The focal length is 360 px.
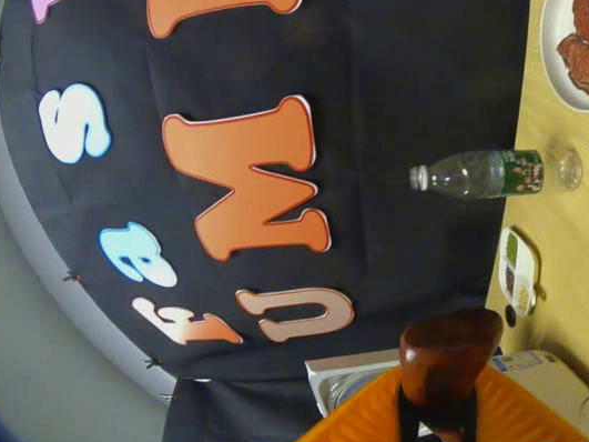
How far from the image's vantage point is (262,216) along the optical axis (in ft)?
2.548

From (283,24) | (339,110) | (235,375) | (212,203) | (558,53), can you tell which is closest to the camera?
(558,53)

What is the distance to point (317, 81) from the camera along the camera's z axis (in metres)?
0.587

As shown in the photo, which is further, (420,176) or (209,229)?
(209,229)

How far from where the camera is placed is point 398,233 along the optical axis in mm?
760

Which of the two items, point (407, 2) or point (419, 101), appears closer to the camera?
point (407, 2)

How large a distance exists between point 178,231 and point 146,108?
32.4cm

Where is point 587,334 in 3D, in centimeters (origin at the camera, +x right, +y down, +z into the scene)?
(39.0, 19.9, 35.3)

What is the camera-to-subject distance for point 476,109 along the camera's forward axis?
1.837 ft

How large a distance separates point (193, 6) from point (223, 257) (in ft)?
2.020

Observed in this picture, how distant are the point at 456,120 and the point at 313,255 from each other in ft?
1.512

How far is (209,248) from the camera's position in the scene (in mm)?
850

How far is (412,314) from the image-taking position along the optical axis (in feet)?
2.999

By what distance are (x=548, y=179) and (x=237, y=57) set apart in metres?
0.555

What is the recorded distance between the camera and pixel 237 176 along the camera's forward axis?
28.56 inches

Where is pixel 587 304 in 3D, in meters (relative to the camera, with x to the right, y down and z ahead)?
(0.387, 0.145, 0.356)

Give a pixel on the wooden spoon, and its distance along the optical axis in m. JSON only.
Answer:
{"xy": [448, 362], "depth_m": 0.086}

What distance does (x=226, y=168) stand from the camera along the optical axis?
2.355ft
